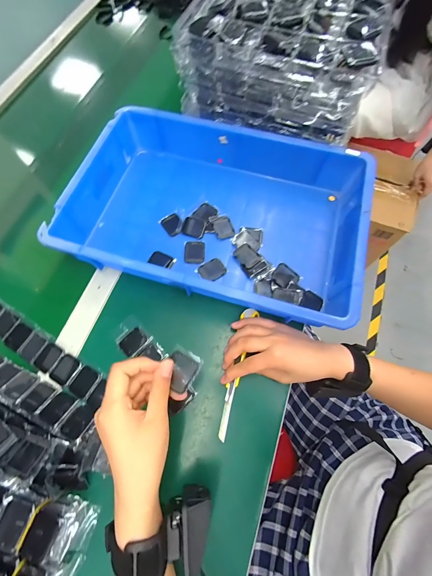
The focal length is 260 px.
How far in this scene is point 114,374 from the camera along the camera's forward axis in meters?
0.242

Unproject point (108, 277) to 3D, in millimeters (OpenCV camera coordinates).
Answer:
(-174, -17, 415)

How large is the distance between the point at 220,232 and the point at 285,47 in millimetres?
273

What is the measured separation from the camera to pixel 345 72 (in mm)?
363

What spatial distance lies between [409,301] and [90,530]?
1.449 metres

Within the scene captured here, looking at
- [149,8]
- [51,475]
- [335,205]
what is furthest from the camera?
[149,8]

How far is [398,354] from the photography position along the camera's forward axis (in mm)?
1035

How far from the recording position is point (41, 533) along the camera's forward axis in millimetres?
262

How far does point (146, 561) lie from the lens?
212 mm

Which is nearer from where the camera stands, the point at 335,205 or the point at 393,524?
the point at 393,524

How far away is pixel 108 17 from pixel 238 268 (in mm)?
866

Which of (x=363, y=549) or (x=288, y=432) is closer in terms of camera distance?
(x=363, y=549)

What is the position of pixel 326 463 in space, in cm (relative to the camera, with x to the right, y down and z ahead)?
(19.2, 30.4, 44.6)

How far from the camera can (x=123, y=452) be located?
8.84 inches

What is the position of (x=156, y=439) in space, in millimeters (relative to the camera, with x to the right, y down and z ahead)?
(-56, 141, 240)

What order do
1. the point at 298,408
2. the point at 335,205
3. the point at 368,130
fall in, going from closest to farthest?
the point at 335,205 < the point at 298,408 < the point at 368,130

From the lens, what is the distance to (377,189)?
84.8 centimetres

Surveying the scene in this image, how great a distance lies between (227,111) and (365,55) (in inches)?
8.51

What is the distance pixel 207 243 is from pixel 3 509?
40.5cm

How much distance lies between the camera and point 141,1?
732 millimetres

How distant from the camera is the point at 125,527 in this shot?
0.218 meters

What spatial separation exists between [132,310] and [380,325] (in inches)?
42.95
